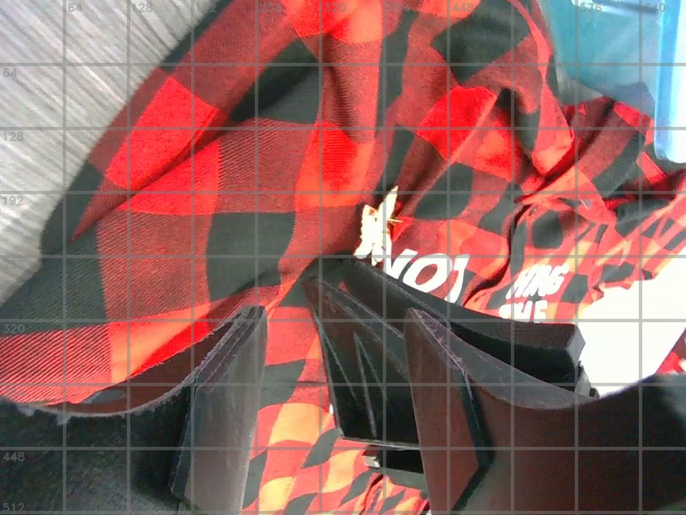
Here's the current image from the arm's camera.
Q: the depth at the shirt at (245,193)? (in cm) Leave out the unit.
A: 16.1
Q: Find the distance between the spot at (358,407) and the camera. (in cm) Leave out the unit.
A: 21.0
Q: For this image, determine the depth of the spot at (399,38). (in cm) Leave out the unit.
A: 17.3
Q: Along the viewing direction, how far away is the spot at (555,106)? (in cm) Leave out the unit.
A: 23.6
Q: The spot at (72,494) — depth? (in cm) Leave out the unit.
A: 4.7
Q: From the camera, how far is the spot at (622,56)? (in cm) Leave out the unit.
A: 20.0
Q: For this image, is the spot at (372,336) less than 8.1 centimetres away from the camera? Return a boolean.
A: false
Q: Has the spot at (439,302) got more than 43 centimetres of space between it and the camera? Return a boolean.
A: false
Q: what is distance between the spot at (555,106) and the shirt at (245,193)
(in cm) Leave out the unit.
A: 18.4
